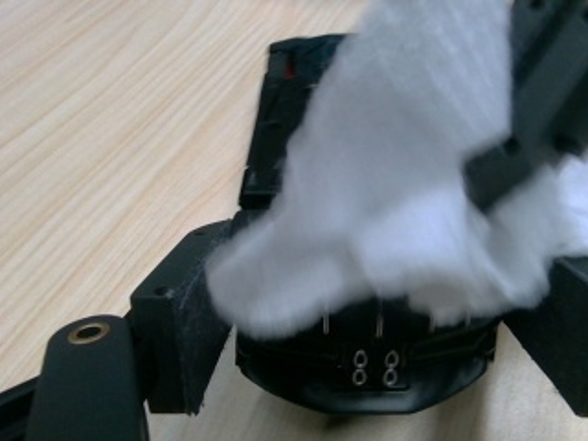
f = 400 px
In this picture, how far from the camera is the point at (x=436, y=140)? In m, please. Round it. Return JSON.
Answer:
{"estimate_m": 0.06}
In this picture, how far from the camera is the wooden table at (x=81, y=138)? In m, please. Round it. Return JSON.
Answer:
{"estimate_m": 0.19}
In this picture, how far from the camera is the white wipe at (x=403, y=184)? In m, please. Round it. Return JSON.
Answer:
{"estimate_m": 0.06}
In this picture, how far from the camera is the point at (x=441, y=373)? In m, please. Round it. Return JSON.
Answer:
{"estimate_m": 0.08}
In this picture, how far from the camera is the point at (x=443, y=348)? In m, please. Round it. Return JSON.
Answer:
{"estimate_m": 0.08}
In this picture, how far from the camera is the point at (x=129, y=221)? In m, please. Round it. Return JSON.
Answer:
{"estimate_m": 0.16}
